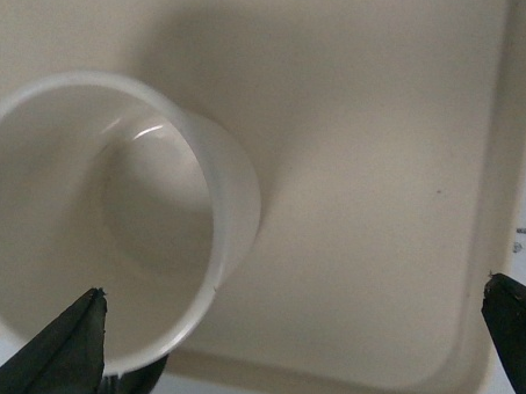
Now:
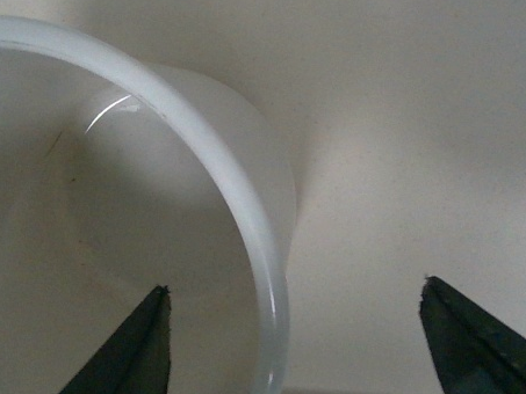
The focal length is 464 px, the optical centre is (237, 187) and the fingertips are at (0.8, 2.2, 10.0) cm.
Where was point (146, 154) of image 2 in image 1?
[163, 170]
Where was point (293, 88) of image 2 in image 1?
[270, 139]
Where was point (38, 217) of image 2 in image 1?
[80, 201]
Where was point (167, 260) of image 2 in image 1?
[164, 248]
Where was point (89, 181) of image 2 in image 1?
[119, 182]
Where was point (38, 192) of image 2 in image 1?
[83, 184]
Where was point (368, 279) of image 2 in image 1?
[301, 280]
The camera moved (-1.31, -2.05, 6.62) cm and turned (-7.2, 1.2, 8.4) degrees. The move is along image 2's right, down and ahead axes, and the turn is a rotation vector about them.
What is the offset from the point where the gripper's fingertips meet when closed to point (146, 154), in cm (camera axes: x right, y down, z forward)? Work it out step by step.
In image 1: (163, 170)
Lens distortion: small
Without the rotation = (163, 170) rotated by (7.2, -1.2, -8.4) degrees = (146, 123)
Disparity in y = 123 - 154 = -31 px
Pixels from centre = 123 - 187 = -64 px
Depth = (focal length × move down - pixels from centre × move ahead) / disparity = (464 × (-2.05) - (-64) × 6.62) / (-31) = (-951.2 - (-423.68)) / (-31) = -527.52 / (-31) = 17.0 cm
Right of the camera = (x - centre x) × depth / focal length = (146 - 237) × 17.0 / 464 = -3.3 cm
Down from the camera = (y - centre y) × depth / focal length = (154 - 187) × 17.0 / 464 = -1.2 cm
Offset = (right, down, depth) - fingertips = (-3.3, -1.2, 17.0) - (0.8, 2.2, 10.0) = (-4.1, -3.4, 7.0) cm
Between the fingers? no
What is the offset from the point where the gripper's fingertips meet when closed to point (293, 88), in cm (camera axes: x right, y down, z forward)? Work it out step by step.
In image 1: (270, 139)
Lens distortion: small
Without the rotation = (270, 139) rotated by (7.2, -1.2, -8.4) degrees = (249, 76)
Disparity in x = 249 - 293 = -44 px
Pixels from centre = 249 - 237 = 12 px
Depth = (focal length × move right - pixels from centre × move ahead) / disparity = (464 × (-1.31) - 12 × 6.62) / (-44) = (-607.84 - 79.44) / (-44) = -687.28 / (-44) = 15.6 cm
Right of the camera = (x - centre x) × depth / focal length = (293 - 237) × 15.6 / 464 = 1.9 cm
Down from the camera = (y - centre y) × depth / focal length = (88 - 187) × 15.6 / 464 = -3.3 cm
Offset = (right, down, depth) - fingertips = (1.9, -3.3, 15.6) - (0.8, 2.2, 10.0) = (1.1, -5.5, 5.6) cm
Between the fingers? no
